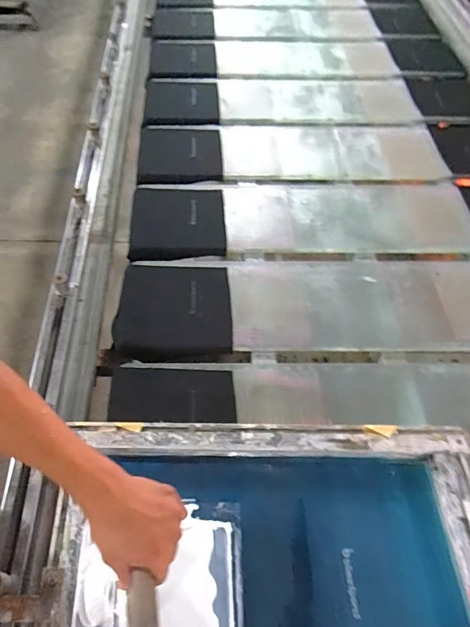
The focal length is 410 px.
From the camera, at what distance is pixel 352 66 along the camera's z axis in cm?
134.1

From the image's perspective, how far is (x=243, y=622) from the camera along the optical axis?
1.445 ft

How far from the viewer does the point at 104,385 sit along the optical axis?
0.697 meters

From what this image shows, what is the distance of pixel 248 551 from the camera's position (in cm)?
48.9

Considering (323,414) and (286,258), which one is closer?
(323,414)

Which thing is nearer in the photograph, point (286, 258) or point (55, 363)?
point (55, 363)

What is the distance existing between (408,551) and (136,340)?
0.496 metres

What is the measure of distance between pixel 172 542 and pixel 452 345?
573 mm

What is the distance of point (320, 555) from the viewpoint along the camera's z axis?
49.6 cm

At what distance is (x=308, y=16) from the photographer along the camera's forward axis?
1.474 metres

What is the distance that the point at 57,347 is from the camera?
1.980ft

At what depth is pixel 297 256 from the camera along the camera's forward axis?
2.682 feet

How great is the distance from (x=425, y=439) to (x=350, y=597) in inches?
9.06

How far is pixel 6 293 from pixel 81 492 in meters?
1.407

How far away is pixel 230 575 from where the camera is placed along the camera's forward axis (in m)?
0.470

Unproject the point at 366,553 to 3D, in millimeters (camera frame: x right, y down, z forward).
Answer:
(161, 305, 501)

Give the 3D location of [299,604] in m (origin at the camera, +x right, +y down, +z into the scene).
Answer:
(0.075, 0.349, 0.458)

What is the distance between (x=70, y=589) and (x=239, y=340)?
0.430m

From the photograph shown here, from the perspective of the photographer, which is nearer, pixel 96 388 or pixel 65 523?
pixel 65 523

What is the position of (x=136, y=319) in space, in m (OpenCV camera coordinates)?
(-0.179, 0.017, 0.712)

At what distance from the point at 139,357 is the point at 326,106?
2.868 feet

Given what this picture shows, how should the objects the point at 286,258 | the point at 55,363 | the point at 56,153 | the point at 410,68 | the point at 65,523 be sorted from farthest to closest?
the point at 56,153 → the point at 410,68 → the point at 286,258 → the point at 55,363 → the point at 65,523

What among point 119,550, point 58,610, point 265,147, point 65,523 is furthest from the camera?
point 265,147
